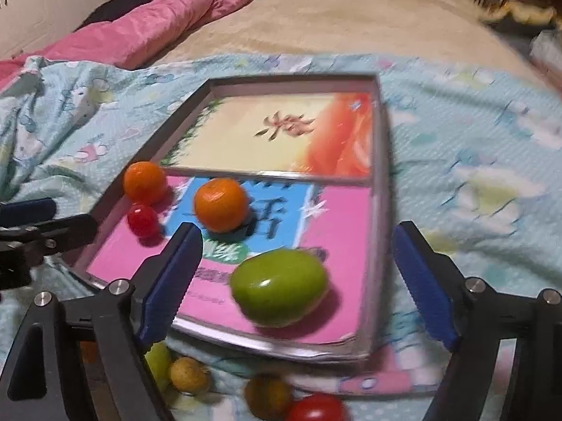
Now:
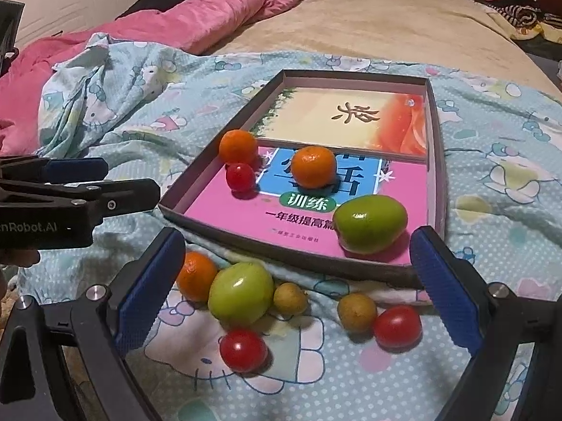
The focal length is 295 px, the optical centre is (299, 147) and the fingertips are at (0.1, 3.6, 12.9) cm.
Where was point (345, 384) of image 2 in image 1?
out of view
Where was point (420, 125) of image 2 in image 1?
[364, 133]
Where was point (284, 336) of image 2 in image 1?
[193, 411]
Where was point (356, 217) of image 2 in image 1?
[257, 285]
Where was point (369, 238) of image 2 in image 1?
[277, 311]
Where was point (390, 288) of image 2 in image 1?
[306, 373]
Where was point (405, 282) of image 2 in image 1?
[324, 366]
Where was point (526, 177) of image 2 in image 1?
[504, 195]
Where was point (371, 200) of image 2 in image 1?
[281, 257]
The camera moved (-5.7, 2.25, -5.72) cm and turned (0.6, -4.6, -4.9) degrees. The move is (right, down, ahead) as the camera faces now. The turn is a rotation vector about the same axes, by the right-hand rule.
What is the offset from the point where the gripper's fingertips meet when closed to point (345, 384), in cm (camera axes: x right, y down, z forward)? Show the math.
Same point in image 1: out of view, so can't triangulate
Depth ≈ 13.6 cm
Right of the camera ≈ 2.8 cm
Down from the camera ≈ 14.6 cm
Offset = (right, down, depth) - fingertips = (2.8, 14.6, 13.6) - (0.1, 3.6, 12.9) = (2.7, 11.0, 0.7) cm
Would the fingertips close on that exact spot? no
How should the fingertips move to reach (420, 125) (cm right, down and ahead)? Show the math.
Same point in image 1: (364, 133)
Lens distortion: too large to triangulate
Depth ≈ 32.1 cm
Right of the camera ≈ 14.0 cm
Down from the camera ≈ -2.6 cm
Offset = (right, down, depth) - fingertips = (14.0, -2.6, 32.1) - (0.1, 3.6, 12.9) = (13.9, -6.2, 19.2) cm
Would the fingertips close on that exact spot? no
